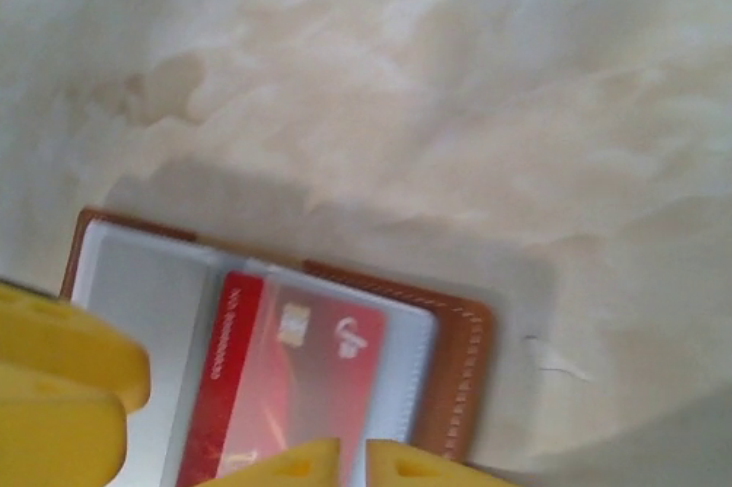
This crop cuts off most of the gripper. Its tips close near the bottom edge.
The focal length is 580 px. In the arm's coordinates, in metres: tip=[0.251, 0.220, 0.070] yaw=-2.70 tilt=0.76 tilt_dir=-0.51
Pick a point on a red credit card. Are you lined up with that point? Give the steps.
Red credit card: pixel (293, 376)
Where the gripper would land if lowered vertically: (461, 423)
Error right in the picture ≈ -0.046 m
Error up in the picture ≈ 0.011 m
Picture right, in the arm's axes = (cos(yaw), sin(yaw)) = (cos(-2.70), sin(-2.70)) = (-0.904, -0.427)
Picture up, in the arm's axes = (-sin(yaw), cos(yaw)) = (0.427, -0.904)
Move = error right × picture right + error up × picture up = -0.046 × (-0.904, -0.427) + 0.011 × (0.427, -0.904) = (0.046, 0.010) m
Goal = tip + move = (0.251, 0.220) + (0.046, 0.010) = (0.297, 0.230) m
Distance to move = √(0.046² + 0.010²) = 0.047 m
Lined up (within 0.02 m)? 0.047 ≥ 0.02, so no
